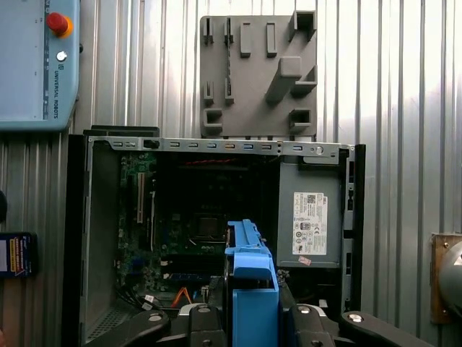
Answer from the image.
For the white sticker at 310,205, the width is 4.2 cm.
